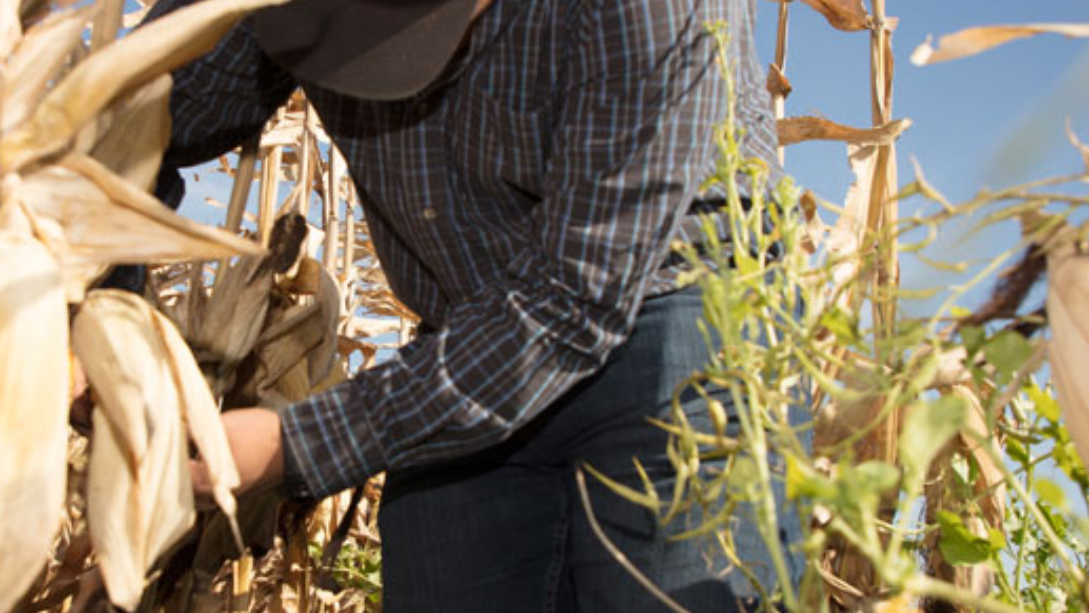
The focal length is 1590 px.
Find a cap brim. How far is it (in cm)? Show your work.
Pixel: (361, 34)
Endpoints: (253, 17), (456, 49)
Span in the image = √((456 - 253)² + (49 - 17)²) = 206 px
Real span ≈ 15.3 cm
Distance from the camera = focal length · real span / span in the image = 1590 · 15.3 / 206 = 118.1 cm
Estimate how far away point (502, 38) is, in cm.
128.2
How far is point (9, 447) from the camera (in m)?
0.82
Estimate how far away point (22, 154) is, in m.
0.88
